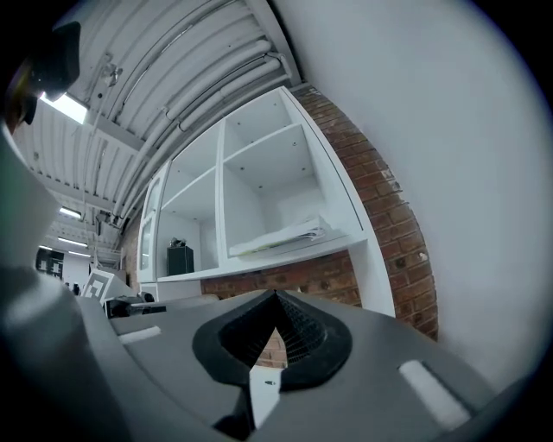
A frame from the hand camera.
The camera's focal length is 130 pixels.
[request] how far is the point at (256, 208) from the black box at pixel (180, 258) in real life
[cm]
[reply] 36.8
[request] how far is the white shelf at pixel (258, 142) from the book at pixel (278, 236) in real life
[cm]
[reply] 29.3
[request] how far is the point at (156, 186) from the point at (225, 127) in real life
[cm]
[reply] 53.5
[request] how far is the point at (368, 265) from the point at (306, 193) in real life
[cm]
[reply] 35.9
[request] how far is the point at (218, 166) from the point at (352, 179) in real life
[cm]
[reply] 53.3
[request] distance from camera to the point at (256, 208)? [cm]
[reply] 51.0
